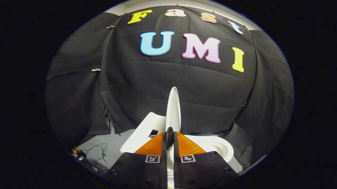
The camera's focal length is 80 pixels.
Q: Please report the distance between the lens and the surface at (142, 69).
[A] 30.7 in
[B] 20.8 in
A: [A]
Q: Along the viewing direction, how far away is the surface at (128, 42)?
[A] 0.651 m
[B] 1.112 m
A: [A]
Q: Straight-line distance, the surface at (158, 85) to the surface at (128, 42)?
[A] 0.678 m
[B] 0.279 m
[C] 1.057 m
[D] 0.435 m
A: [A]
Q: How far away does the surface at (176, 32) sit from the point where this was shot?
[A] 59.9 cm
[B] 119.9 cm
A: [A]
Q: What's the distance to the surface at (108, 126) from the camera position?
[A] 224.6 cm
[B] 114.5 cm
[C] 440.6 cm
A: [B]
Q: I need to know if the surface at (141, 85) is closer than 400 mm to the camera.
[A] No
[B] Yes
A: [A]
